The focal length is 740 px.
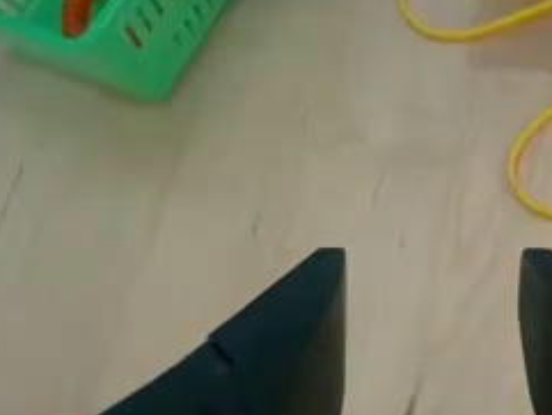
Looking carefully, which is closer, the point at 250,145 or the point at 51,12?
the point at 250,145

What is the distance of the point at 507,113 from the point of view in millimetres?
234

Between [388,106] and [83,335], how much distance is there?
12.6 centimetres

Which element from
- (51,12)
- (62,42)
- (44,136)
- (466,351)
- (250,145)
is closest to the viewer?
(466,351)

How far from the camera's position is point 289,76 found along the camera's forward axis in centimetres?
26.9

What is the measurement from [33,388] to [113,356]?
1.13 inches

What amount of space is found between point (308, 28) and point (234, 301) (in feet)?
0.348

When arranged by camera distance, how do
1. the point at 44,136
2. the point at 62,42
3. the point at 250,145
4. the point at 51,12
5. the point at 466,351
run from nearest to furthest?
the point at 466,351
the point at 62,42
the point at 250,145
the point at 44,136
the point at 51,12

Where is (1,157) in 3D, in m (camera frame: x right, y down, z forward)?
(-0.105, -0.020, 0.301)

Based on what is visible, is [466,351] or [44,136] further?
[44,136]

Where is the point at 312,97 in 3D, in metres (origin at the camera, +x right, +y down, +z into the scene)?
(0.014, -0.039, 0.263)

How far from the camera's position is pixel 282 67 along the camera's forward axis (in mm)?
273

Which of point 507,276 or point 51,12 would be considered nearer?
point 507,276

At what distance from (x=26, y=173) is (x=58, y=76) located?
4.4 centimetres

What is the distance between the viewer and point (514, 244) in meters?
0.216

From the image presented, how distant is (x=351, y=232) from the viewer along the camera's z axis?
0.773ft

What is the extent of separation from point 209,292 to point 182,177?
1.79 inches

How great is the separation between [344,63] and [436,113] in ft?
0.135

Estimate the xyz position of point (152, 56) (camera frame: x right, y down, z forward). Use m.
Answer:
(-0.042, -0.053, 0.263)

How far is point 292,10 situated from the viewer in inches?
11.13

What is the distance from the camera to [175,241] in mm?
257

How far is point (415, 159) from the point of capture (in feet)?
0.781

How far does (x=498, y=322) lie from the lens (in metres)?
0.208
